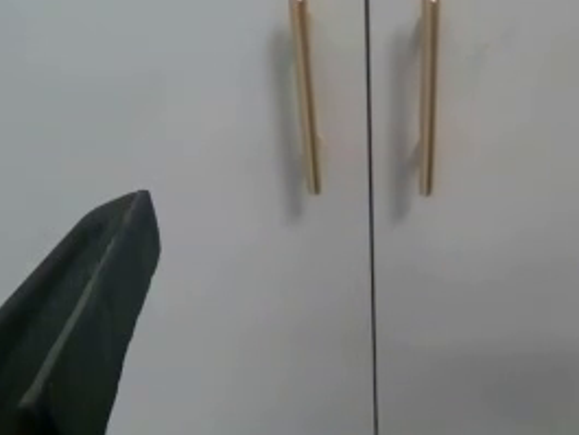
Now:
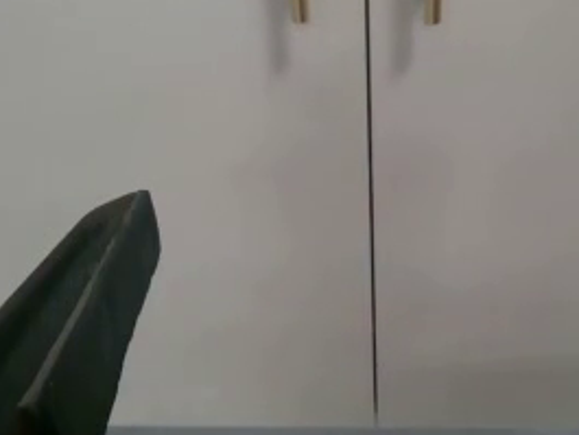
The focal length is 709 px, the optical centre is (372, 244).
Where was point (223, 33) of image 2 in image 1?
[246, 190]
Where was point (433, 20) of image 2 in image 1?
[427, 190]
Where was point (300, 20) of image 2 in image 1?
[314, 190]
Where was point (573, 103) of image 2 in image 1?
[549, 242]
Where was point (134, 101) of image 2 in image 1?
[167, 240]
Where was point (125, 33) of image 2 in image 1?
[162, 190]
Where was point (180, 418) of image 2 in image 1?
out of view
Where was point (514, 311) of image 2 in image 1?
[500, 400]
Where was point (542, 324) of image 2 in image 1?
[525, 410]
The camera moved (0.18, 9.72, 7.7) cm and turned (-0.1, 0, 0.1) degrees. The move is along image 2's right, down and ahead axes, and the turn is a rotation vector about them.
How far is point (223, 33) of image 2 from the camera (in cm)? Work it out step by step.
Match in image 1: (246, 190)
Lens distortion: small
Corrected for the turn = (246, 190) rotated by (0.1, 0, -0.1) degrees = (246, 189)
Shift in y = 189 - 33 = 156 px
Pixels from centre = 189 - 244 = -55 px
Depth = (focal length * move down - pixels from centre * move ahead) / shift = (709 * 9.72 - (-55) * 7.7) / 156 = (6891.48 - (-423.5)) / 156 = 7314.98 / 156 = 46.9 cm
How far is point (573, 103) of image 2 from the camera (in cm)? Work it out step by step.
Match in image 1: (549, 242)
Lens distortion: small
Corrected for the turn = (549, 242) rotated by (0.1, 0, -0.1) degrees = (549, 240)
Shift in y = 240 - 103 = 137 px
Pixels from centre = 240 - 244 = -4 px
Depth = (focal length * move down - pixels from centre * move ahead) / shift = (709 * 9.72 - (-4) * 7.7) / 137 = (6891.48 - (-30.8)) / 137 = 6922.28 / 137 = 50.5 cm
